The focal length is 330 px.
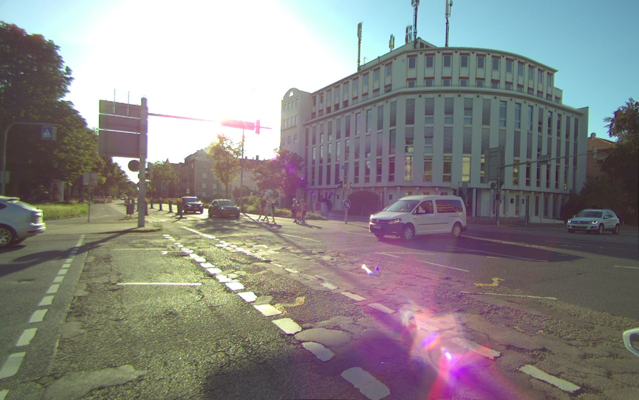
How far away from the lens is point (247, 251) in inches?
350

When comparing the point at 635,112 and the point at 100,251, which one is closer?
the point at 100,251

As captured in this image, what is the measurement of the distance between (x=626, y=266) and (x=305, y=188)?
56782mm

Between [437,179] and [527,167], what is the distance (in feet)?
44.3

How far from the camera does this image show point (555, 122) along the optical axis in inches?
1885

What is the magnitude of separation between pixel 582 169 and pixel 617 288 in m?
56.4

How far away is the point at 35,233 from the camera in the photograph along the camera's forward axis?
960 centimetres

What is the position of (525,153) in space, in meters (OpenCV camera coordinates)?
(27.52, -6.41, 44.32)

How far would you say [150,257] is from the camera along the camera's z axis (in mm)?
7672

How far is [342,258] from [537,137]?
48615 millimetres

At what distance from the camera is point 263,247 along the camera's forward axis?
9.68m

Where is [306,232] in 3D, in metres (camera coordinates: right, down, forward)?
(-0.66, 1.25, 14.26)

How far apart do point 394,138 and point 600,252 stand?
35020mm

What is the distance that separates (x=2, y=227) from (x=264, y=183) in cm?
4680

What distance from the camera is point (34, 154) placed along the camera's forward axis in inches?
1182

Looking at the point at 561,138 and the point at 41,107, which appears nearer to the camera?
the point at 41,107

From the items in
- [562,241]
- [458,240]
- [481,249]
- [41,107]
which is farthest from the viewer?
[41,107]

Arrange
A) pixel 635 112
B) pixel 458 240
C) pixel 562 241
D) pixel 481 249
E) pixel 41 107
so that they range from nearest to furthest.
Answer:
1. pixel 481 249
2. pixel 458 240
3. pixel 562 241
4. pixel 41 107
5. pixel 635 112

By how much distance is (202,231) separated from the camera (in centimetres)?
1366

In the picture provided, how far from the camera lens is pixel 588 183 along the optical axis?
4273 cm

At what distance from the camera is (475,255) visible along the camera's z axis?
8928 millimetres

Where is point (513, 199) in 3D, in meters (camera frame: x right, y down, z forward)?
(26.59, -0.38, 45.53)

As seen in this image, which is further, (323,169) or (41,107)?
(323,169)
